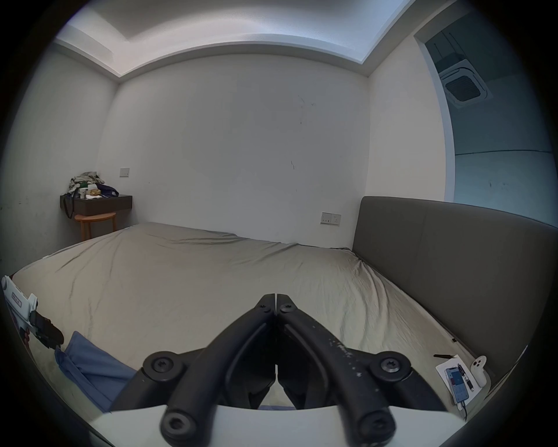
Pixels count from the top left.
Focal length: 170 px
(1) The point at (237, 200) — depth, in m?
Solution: 1.32 meters.
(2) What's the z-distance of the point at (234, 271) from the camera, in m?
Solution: 0.76 meters.
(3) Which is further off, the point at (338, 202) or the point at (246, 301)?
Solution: The point at (338, 202).
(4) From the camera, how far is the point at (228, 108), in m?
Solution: 1.18 meters.
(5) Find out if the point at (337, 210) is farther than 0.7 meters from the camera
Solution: Yes.
